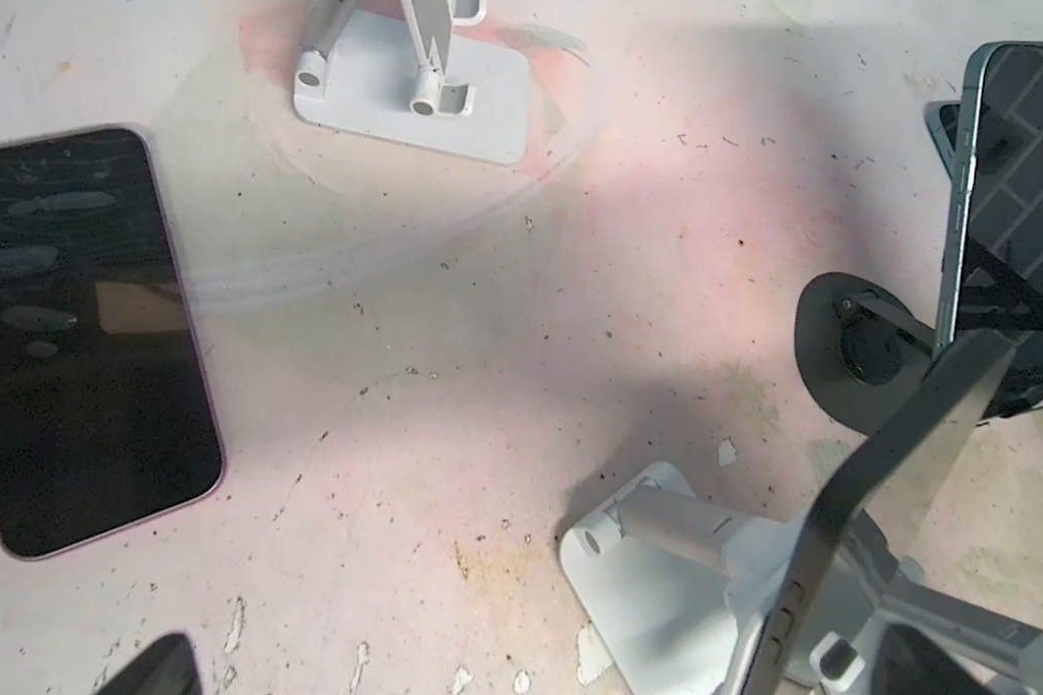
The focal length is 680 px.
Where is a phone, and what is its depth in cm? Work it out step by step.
Location: (93, 399)
Opposite edges: (39, 139), (117, 529)
Apparent span = √((117 - 39)² + (529 - 139)²) = 398 px
True span ≈ 14.8 cm
Distance = focal length · true span / apparent span = 680 · 14.8 / 398 = 25.3 cm
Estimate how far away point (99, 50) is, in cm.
30.9
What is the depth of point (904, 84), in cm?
45.8
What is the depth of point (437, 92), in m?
0.30
